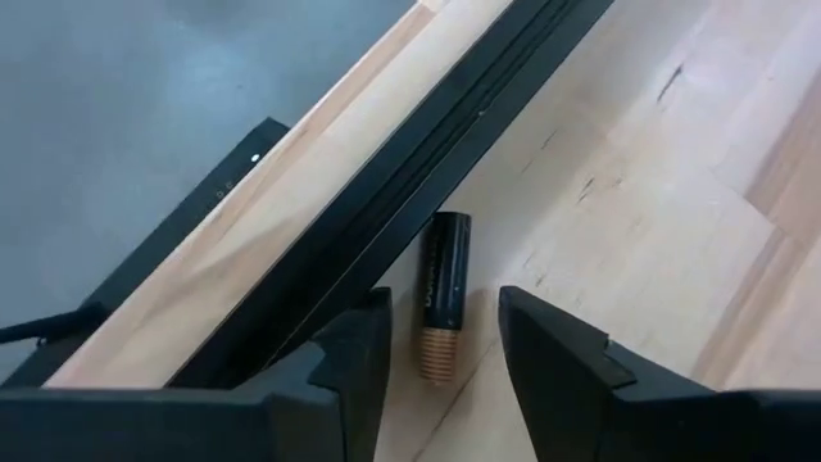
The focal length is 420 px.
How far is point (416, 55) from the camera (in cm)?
10.8
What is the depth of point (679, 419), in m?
0.046
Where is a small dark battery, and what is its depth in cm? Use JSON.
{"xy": [449, 231], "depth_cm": 10.9}
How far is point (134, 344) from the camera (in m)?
0.088
